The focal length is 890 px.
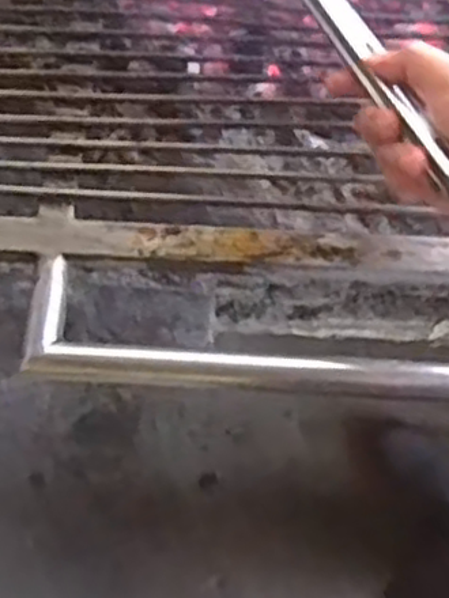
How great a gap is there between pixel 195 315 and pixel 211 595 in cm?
82.4

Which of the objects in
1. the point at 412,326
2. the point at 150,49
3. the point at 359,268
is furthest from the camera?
the point at 412,326

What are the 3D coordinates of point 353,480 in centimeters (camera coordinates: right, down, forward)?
(19.8, 27.5, 142.2)

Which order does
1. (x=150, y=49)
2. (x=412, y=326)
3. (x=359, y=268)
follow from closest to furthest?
(x=359, y=268) < (x=150, y=49) < (x=412, y=326)

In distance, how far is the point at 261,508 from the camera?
1437mm

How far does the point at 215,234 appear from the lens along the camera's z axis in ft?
1.986

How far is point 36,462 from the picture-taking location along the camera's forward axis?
144.7 cm

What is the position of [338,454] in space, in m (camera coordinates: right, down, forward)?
(0.176, 0.238, 1.429)

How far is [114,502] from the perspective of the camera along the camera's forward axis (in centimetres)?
144.4

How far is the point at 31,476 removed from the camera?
4.730ft

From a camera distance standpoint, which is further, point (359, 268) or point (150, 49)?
point (150, 49)

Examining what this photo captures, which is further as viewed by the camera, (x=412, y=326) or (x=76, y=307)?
(x=412, y=326)

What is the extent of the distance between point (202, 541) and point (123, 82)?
0.945m

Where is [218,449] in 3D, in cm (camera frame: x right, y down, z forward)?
(-0.9, 23.3, 145.2)

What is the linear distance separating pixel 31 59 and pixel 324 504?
96.2 cm

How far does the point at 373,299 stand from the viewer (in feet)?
2.577

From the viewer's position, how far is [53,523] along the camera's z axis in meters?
1.440

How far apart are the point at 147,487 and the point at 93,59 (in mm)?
921

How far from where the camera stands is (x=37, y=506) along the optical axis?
144.3cm

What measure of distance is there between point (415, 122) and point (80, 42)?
10.89 inches

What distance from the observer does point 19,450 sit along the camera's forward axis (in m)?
1.450

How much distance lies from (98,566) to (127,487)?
12.2 centimetres
